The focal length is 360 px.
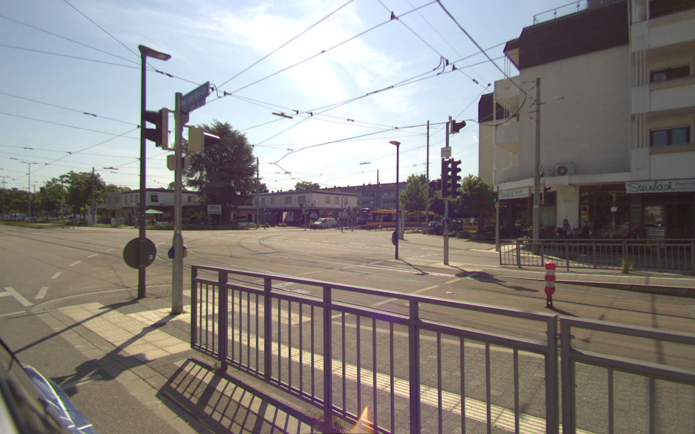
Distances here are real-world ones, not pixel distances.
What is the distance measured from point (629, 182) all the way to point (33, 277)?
74.7 feet

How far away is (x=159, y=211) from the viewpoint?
70.0m

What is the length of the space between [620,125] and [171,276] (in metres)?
21.1

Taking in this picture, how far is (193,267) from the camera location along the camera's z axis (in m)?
11.9

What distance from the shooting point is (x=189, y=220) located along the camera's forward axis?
70.4m

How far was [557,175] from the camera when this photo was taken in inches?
758

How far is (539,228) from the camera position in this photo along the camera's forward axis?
2102 cm

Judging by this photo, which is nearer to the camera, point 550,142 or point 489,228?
point 550,142

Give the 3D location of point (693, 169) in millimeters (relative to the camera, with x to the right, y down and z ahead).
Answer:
(14587, -1859, 14991)

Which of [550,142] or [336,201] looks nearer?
[550,142]

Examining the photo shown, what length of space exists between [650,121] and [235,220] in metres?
70.5

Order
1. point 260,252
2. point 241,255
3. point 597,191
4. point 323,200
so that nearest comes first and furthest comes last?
point 241,255 → point 260,252 → point 597,191 → point 323,200

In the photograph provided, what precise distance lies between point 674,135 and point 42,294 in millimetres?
24063

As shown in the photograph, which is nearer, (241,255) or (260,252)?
(241,255)

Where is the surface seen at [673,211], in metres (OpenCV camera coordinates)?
(18.47, -0.26, 20.14)

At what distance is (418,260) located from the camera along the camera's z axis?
588 inches

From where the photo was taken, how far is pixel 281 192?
76.3 metres

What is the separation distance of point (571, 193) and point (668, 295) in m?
12.8

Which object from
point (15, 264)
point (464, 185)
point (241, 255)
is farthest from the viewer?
point (464, 185)

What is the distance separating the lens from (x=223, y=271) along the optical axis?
1094 centimetres

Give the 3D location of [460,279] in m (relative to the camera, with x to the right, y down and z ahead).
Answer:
(3.26, 1.70, 9.91)

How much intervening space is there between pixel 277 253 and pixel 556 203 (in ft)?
50.2

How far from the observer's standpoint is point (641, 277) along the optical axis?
939 centimetres
